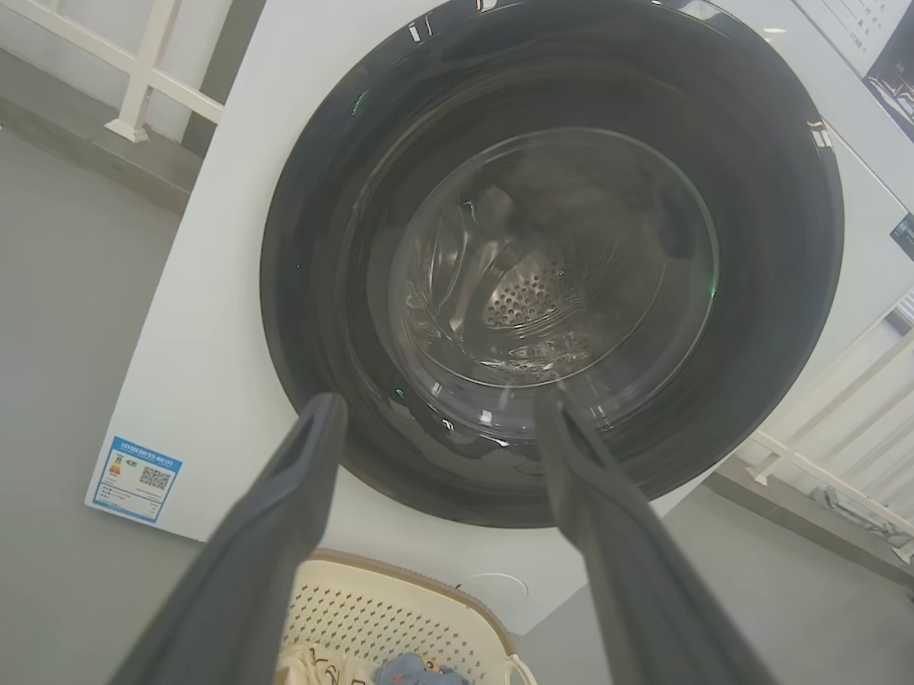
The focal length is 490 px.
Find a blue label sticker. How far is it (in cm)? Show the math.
Position in the image: (141, 472)
Edge pixels: (105, 470), (168, 494)
Apparent size = sqrt((168 - 105)^2 + (494 - 470)^2) = 67 px
True size: about 6.5 cm
Distance = focal length * true size / apparent size = 490 * 6.5 / 67 = 47.5 cm
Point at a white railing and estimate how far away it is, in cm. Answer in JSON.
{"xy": [141, 68], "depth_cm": 108.5}
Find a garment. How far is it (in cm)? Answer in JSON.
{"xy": [314, 656], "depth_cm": 49.3}
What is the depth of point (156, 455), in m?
0.47
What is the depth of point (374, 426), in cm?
44.9
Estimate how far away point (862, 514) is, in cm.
201.5
